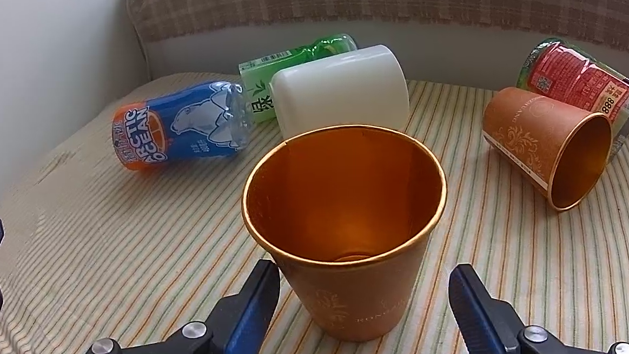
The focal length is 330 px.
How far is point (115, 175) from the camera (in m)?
0.275
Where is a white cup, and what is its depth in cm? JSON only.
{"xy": [359, 86], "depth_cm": 23.5}
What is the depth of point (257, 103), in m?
0.291
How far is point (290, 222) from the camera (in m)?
0.146
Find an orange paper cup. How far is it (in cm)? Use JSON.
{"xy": [557, 142], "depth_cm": 17.1}
